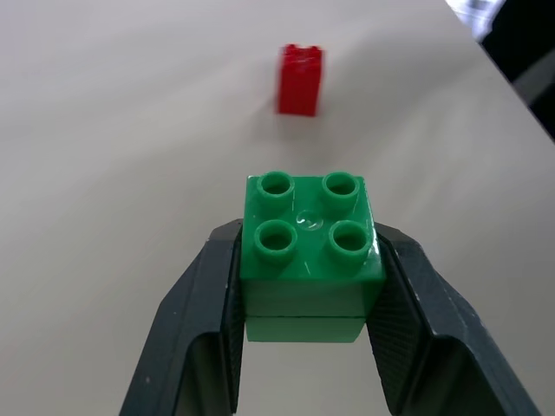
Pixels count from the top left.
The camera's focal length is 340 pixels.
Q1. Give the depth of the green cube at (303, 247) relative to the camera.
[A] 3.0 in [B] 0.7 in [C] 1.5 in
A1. A

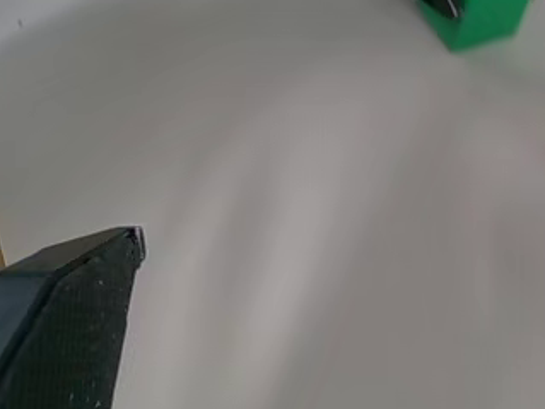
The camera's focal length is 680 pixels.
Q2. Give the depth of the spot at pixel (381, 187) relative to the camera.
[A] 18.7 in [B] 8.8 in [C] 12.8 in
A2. B

